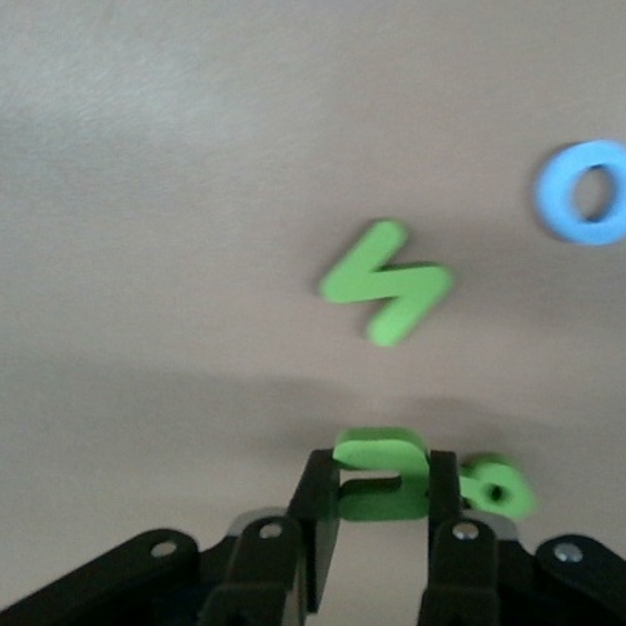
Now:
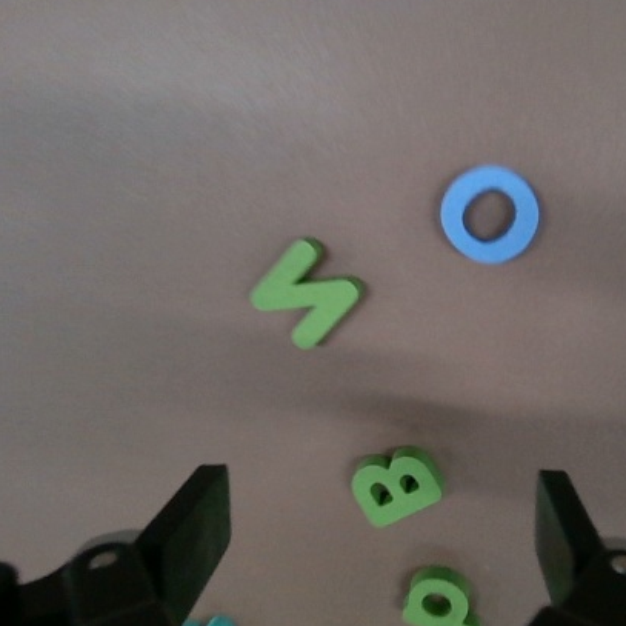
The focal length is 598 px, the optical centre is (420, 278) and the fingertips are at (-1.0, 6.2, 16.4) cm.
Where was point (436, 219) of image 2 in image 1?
[535, 198]
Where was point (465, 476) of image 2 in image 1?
[551, 481]
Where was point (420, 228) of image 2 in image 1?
[517, 208]
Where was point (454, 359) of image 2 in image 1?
[547, 352]
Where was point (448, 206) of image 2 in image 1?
[549, 184]
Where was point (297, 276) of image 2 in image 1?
[378, 262]
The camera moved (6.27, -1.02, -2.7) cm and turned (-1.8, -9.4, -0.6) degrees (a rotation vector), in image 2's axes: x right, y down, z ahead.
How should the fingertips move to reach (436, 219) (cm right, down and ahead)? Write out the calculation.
In image 1: (535, 198)
Lens distortion: small
Without the rotation = (535, 198) rotated by (1.8, 9.4, 0.6) degrees = (643, 176)
Disparity in x = 643 − 436 = 207 px
Pixels from centre = 643 − 420 = 223 px
Depth = (focal length × move right − pixels from centre × move ahead) / disparity = (598 × 6.27 − 223 × (-2.7)) / 207 = (3749.46 − (-602.1)) / 207 = 4351.56 / 207 = 21.0 cm
Right of the camera = (x − centre x) × depth / focal length = (436 − 420) × 21.0 / 598 = 0.6 cm
Down from the camera = (y − centre y) × depth / focal length = (219 − 278) × 21.0 / 598 = -2.1 cm
From the fingertips = (right, down, depth) − fingertips = (0.6, -2.1, 21.0) − (-1.0, 6.2, 16.4) = (1.6, -8.3, 4.6) cm
Between the fingers? no
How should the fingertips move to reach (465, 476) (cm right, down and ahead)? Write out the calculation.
In image 1: (551, 481)
Lens distortion: small
Without the rotation = (551, 481) rotated by (1.8, 9.4, 0.6) degrees = (654, 472)
Disparity in x = 654 − 465 = 189 px
Pixels from centre = 654 − 420 = 234 px
Depth = (focal length × move right − pixels from centre × move ahead) / disparity = (598 × 6.27 − 234 × (-2.7)) / 189 = (3749.46 − (-631.8)) / 189 = 4381.26 / 189 = 23.2 cm
Right of the camera = (x − centre x) × depth / focal length = (465 − 420) × 23.2 / 598 = 1.7 cm
Down from the camera = (y − centre y) × depth / focal length = (476 − 278) × 23.2 / 598 = 7.7 cm
From the fingertips = (right, down, depth) − fingertips = (1.7, 7.7, 23.2) − (-1.0, 6.2, 16.4) = (2.7, 1.5, 6.8) cm
Between the fingers? no
